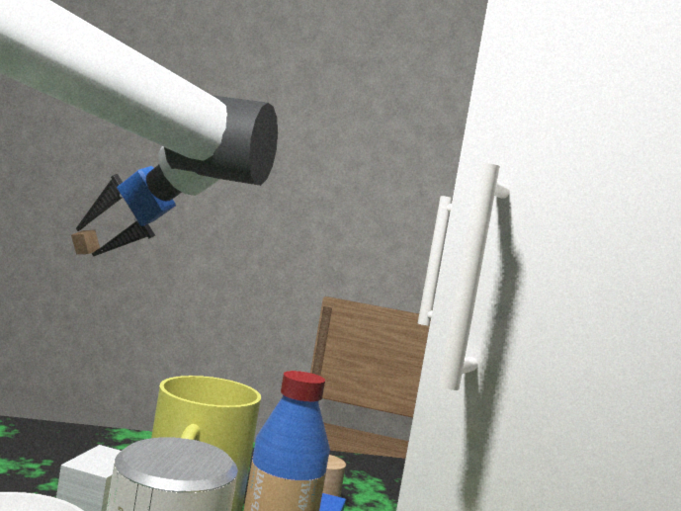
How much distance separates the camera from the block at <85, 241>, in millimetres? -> Around 809 millimetres.
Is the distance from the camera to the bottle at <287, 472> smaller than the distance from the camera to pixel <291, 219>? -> Yes.
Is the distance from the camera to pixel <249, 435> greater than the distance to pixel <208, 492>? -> Yes.
